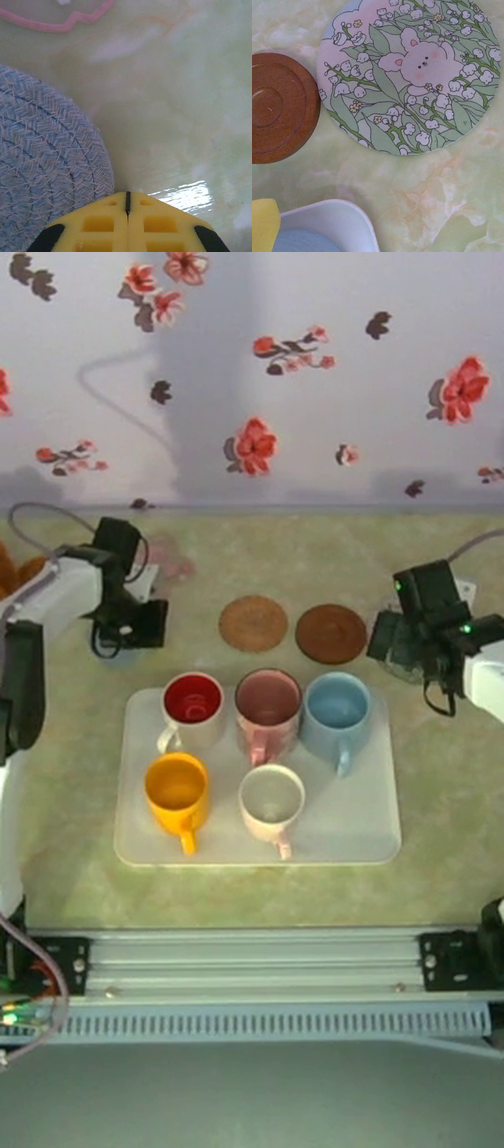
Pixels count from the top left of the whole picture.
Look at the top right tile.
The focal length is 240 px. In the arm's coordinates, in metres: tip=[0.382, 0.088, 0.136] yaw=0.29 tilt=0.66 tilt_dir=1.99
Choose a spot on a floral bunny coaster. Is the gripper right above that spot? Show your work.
Floral bunny coaster: pixel (409, 64)
Going straight down, the gripper lands at: (410, 185)
Error right in the image ≈ 0.003 m
Error up in the image ≈ 0.112 m
Image right, in the arm's axes = (cos(yaw), sin(yaw)) = (cos(0.29), sin(0.29)) = (0.958, 0.286)
Image up, in the arm's axes = (-sin(yaw), cos(yaw)) = (-0.286, 0.958)
Move = error right * image right + error up * image up = 0.003 * (0.958, 0.286) + 0.112 * (-0.286, 0.958) = (-0.029, 0.108) m
Target = tip + move = (0.382, 0.088) + (-0.029, 0.108) = (0.353, 0.196) m
Distance to move = sqrt((-0.029)^2 + 0.108^2) = 0.112 m
Lined up (within 0.02 m)? 0.112 >= 0.02, so no
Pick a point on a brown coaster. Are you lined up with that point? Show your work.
Brown coaster: pixel (263, 106)
Going straight down, the gripper lands at: (410, 185)
Error right in the image ≈ -0.139 m
Error up in the image ≈ 0.076 m
Image right, in the arm's axes = (cos(yaw), sin(yaw)) = (cos(0.29), sin(0.29)) = (0.958, 0.286)
Image up, in the arm's axes = (-sin(yaw), cos(yaw)) = (-0.286, 0.958)
Move = error right * image right + error up * image up = -0.139 * (0.958, 0.286) + 0.076 * (-0.286, 0.958) = (-0.155, 0.033) m
Target = tip + move = (0.382, 0.088) + (-0.155, 0.033) = (0.227, 0.121) m
Distance to move = sqrt((-0.155)^2 + 0.033^2) = 0.158 m
Lined up (within 0.02 m)? 0.158 >= 0.02, so no
